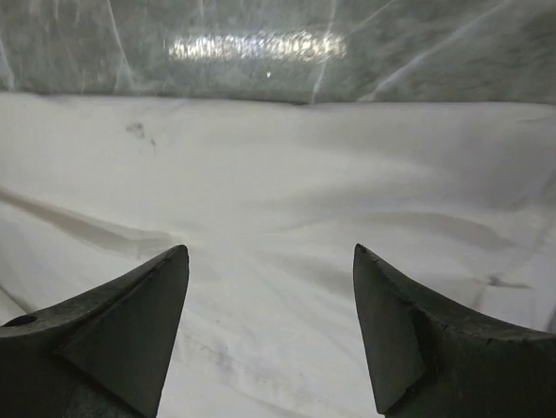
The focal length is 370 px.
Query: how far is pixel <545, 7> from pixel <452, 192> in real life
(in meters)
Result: Somewhere around 0.088 m.
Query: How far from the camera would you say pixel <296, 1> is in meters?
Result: Somewhere near 0.186 m.
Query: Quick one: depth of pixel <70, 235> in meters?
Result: Around 0.316 m.
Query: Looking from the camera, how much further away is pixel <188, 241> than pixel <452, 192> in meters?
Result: 0.078 m farther.
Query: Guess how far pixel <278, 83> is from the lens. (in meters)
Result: Estimated at 0.205 m.
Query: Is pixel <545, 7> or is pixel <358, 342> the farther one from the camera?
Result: My answer is pixel <358, 342>.
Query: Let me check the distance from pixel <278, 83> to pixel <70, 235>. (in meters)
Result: Best guess: 0.229 m.
